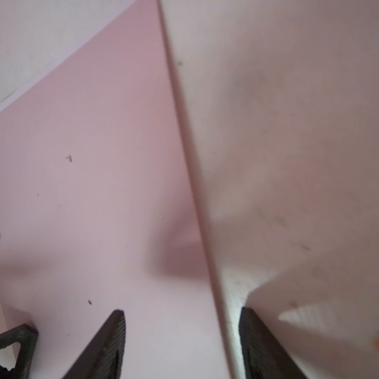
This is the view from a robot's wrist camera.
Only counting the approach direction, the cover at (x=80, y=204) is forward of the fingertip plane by 6 centimetres.
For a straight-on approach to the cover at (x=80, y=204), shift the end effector 6 centimetres left and 2 centimetres up.
